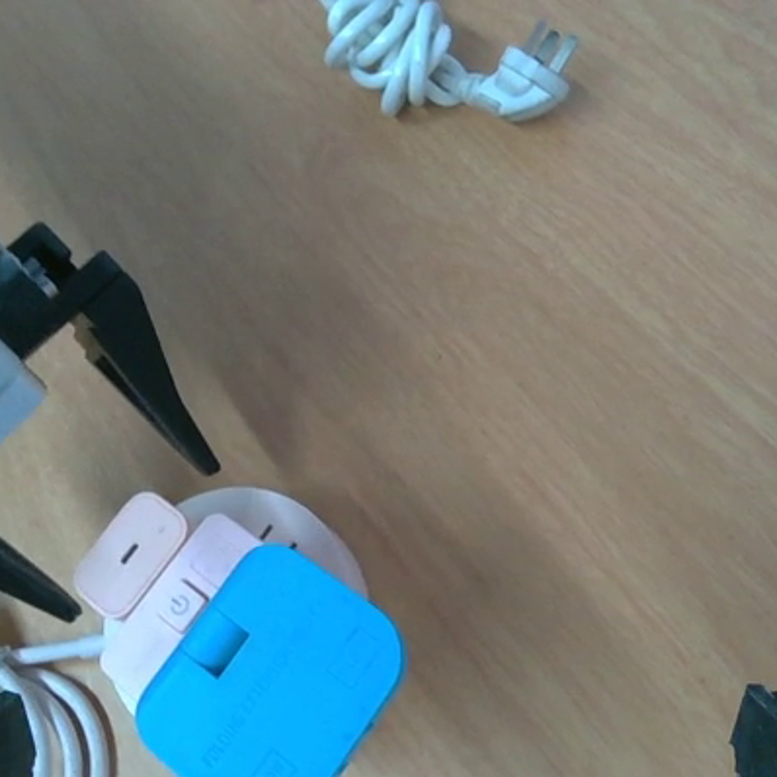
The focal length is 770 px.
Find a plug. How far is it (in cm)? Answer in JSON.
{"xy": [526, 88], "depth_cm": 34.8}
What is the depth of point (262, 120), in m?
0.412
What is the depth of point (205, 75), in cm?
43.4
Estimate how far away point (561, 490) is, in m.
0.307
